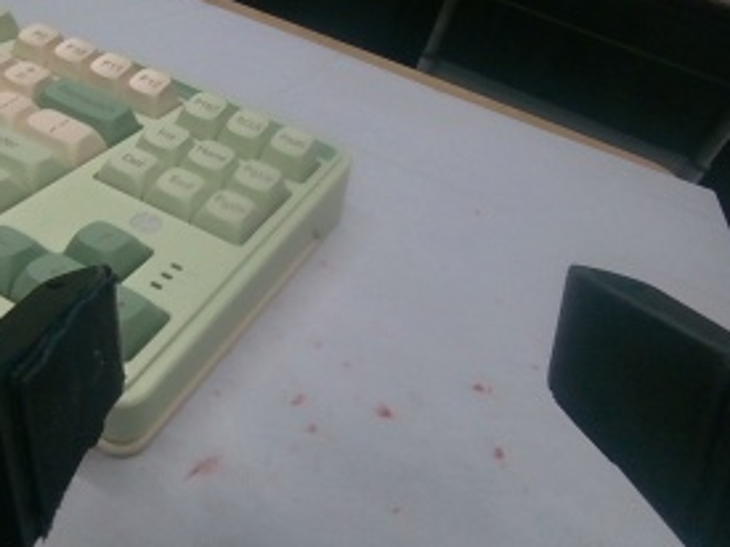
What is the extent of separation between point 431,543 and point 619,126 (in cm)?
160.3

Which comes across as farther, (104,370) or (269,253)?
(269,253)

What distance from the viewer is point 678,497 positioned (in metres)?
0.080

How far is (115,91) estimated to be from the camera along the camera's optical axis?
0.224m

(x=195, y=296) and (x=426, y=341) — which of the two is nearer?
(x=195, y=296)

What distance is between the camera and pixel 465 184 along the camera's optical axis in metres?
0.331

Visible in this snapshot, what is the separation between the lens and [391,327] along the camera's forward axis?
0.215 m

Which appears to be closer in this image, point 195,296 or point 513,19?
point 195,296

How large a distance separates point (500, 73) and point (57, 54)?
59.33 inches

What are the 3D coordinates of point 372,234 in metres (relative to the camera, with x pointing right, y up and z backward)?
(0.003, 0.017, -0.261)

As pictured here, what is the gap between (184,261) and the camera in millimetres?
169

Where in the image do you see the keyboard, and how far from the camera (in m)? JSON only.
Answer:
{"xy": [168, 187], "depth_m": 0.184}

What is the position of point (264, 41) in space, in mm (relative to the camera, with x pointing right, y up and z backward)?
(-75, 172, -424)

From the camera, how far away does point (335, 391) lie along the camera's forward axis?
182mm

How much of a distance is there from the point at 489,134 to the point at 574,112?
1295 mm

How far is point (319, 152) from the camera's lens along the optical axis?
240 mm

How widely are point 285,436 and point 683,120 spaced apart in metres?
1.619

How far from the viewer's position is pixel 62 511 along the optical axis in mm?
125
